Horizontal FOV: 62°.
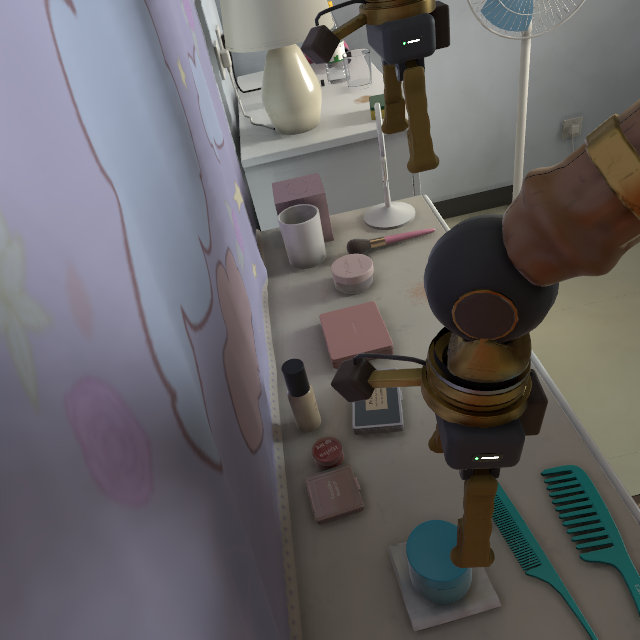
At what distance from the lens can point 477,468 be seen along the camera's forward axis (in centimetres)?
34.4

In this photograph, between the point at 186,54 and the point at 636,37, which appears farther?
the point at 636,37

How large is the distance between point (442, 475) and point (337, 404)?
0.570 feet

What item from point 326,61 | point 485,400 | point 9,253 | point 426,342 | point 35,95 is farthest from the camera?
point 426,342

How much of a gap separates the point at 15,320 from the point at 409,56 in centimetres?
43.4

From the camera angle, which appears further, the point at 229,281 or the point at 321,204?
the point at 321,204

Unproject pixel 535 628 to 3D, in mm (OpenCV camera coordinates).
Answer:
(193, 276, 480)

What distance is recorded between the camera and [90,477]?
0.188 metres

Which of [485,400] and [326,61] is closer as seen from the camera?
[485,400]

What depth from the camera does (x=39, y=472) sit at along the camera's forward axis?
0.155 meters

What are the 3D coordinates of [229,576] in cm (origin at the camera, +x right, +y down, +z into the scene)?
(-5.2, 14.9, 31.1)

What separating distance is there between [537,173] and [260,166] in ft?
3.735

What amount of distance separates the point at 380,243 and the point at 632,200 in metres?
0.775

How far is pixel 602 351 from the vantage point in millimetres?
1709

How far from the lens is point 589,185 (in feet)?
0.777

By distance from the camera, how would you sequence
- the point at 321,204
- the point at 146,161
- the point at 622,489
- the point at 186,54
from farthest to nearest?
the point at 321,204 > the point at 186,54 > the point at 622,489 > the point at 146,161

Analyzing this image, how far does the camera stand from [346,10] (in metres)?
1.932

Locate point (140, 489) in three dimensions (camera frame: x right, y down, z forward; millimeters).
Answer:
(-74, 70, 221)

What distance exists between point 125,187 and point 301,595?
1.419ft

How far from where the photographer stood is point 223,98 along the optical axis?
1.357 m

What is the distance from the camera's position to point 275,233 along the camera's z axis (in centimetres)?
112.3

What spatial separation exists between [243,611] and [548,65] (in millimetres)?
2378

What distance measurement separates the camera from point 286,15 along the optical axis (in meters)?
1.141
